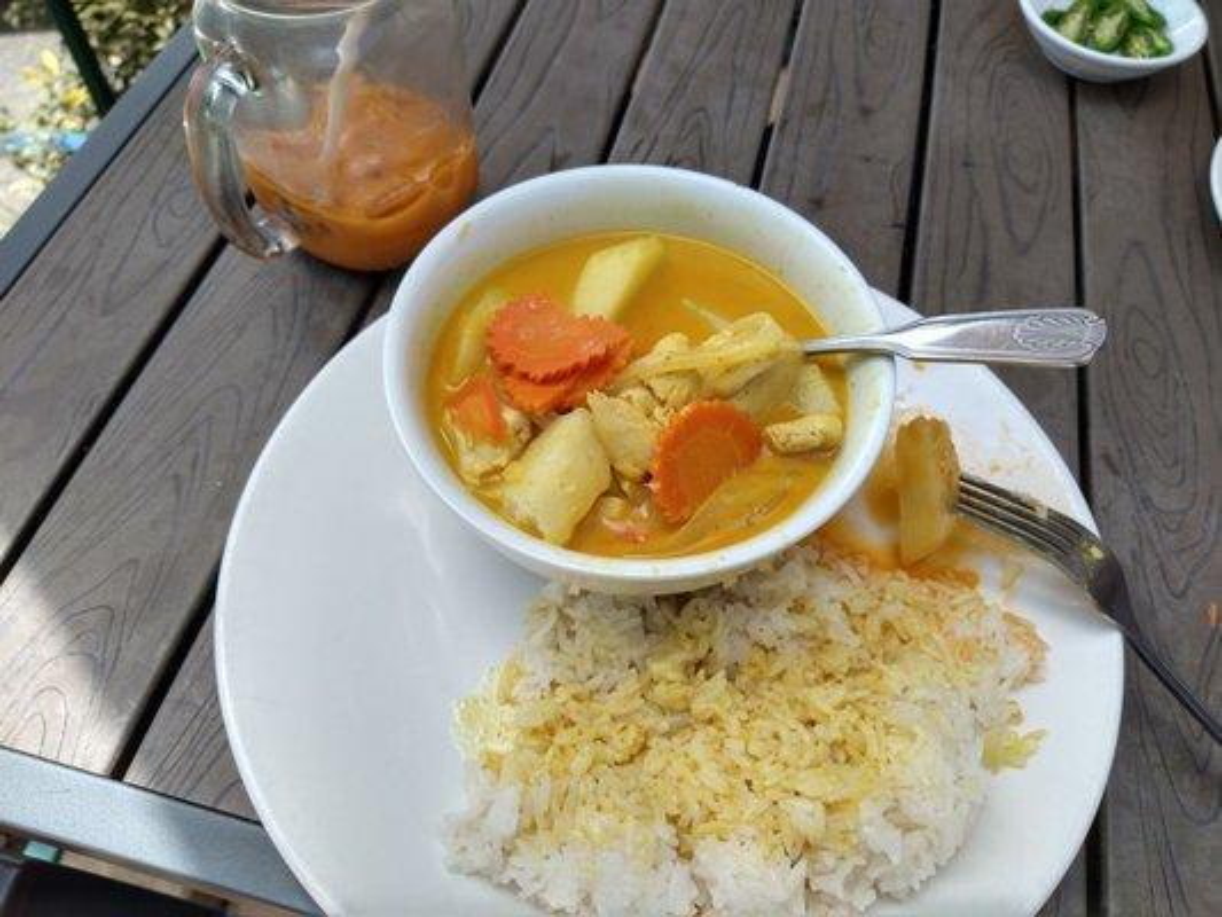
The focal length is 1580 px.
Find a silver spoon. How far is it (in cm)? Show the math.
Position in the image: (984, 338)
Edges: (803, 345), (1106, 335)
Size in the image = √((1106 − 803)² + (345 − 335)²) = 303 px
Actual size ≈ 8.7 cm
Depth = focal length × actual size / size in the image = 1580 × 8.7 / 303 = 45.4 cm
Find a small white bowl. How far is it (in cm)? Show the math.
Position in the image: (668, 216)
Edges: (393, 308), (893, 377)
Size in the image = √((893 − 393)² + (377 − 308)²) = 505 px
Actual size ≈ 15.3 cm
Depth = focal length × actual size / size in the image = 1580 × 15.3 / 505 = 47.9 cm
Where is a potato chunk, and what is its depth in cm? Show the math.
Position in the image: (925, 487)
Edges: (918, 560), (927, 418)
Size in the image = √((927 − 918)² + (560 − 418)²) = 142 px
Actual size ≈ 4.3 cm
Depth = focal length × actual size / size in the image = 1580 × 4.3 / 142 = 47.8 cm
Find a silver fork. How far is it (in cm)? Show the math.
Position in the image: (1076, 567)
Edges: (961, 475), (1220, 725)
Size in the image = √((1220 − 961)² + (725 − 475)²) = 360 px
Actual size ≈ 10.8 cm
Depth = focal length × actual size / size in the image = 1580 × 10.8 / 360 = 47.4 cm
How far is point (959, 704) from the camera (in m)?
0.45
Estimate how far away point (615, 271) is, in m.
0.49
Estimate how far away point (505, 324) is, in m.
0.47
